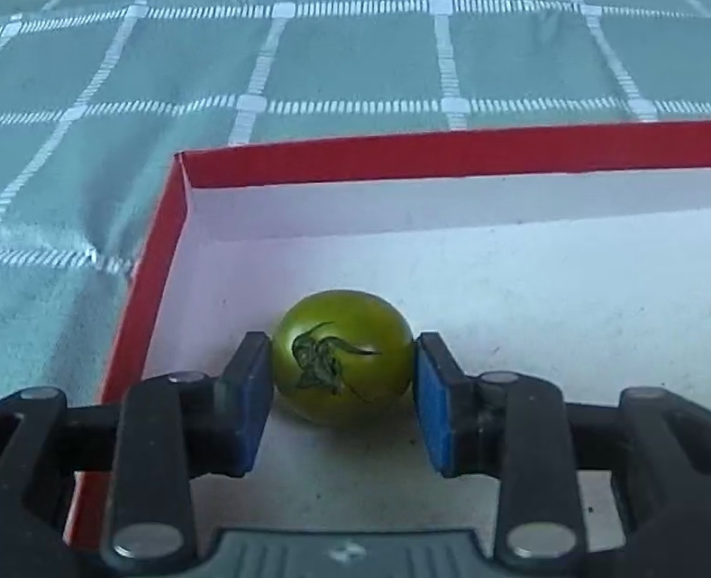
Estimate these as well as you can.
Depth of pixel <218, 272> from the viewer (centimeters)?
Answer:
~21.4 cm.
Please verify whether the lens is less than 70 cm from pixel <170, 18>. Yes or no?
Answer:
Yes.
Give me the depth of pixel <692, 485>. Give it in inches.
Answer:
~2.8 in.
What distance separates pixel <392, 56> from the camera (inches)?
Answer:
~12.9 in.
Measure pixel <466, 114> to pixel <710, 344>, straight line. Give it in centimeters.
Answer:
~15.4 cm.
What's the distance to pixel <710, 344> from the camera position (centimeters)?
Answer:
~18.5 cm.
